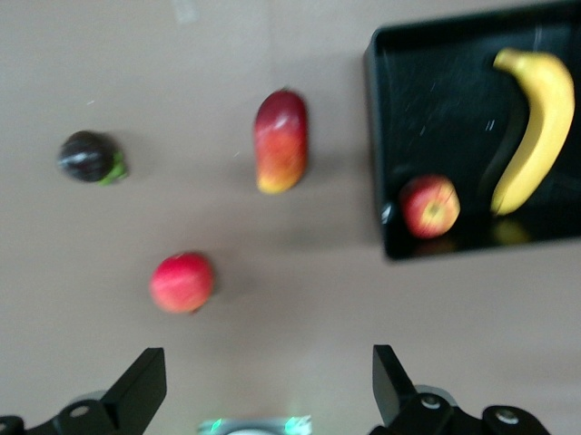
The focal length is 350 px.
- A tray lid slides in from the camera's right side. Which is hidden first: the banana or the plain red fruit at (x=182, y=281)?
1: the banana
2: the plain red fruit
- 1: the banana
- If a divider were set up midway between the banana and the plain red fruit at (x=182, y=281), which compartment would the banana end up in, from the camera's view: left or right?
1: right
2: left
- 1: right
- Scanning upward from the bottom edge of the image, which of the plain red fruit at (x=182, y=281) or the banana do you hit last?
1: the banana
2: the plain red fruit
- 1: the banana
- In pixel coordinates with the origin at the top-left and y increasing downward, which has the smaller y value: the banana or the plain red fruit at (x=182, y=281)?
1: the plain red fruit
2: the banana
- 2: the banana
